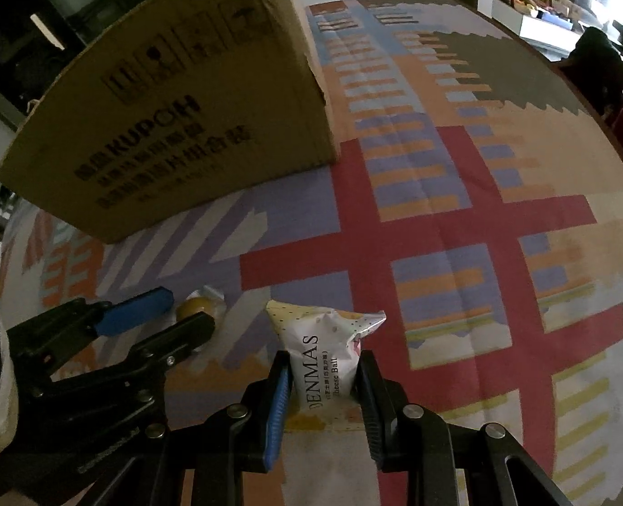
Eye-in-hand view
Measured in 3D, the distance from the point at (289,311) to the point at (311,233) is 7.1 cm.
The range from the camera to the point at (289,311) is 11.2 cm.
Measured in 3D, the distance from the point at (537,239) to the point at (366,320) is 12.9 cm.
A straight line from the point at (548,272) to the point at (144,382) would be 22.5 cm long.
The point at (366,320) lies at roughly 11.1 cm from the camera.
